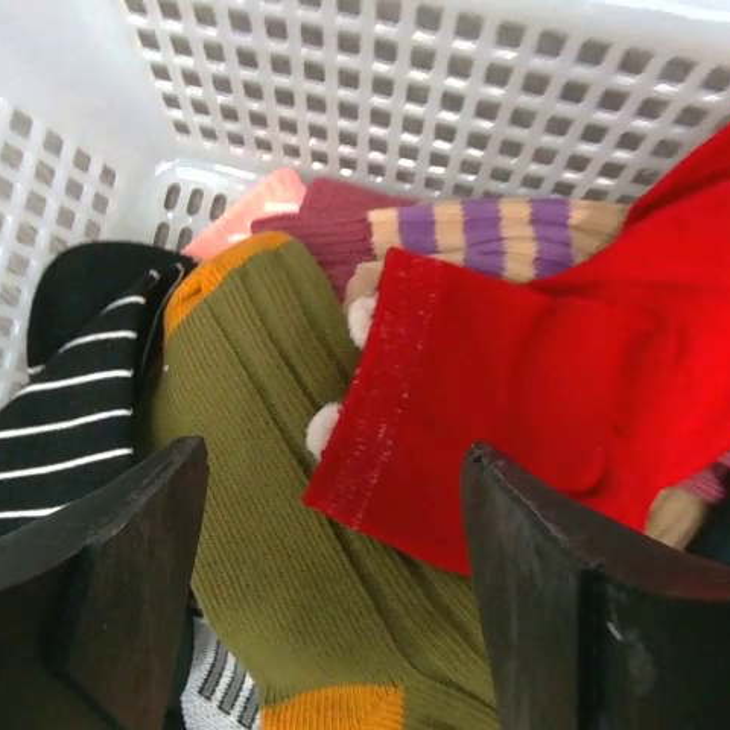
how far is the black-and-white striped sock at x=52, y=447 in front of gripper along the direction its pointing
Tell me briefly.
The approach-axis offset between the TCP and the black-and-white striped sock at x=52, y=447 is 0.022 metres.
Looking at the gripper, is the black-and-white striped sock at x=52, y=447 off to its left or its right? Tell me briefly.
To line up with the black-and-white striped sock at x=52, y=447, the gripper must shift left.
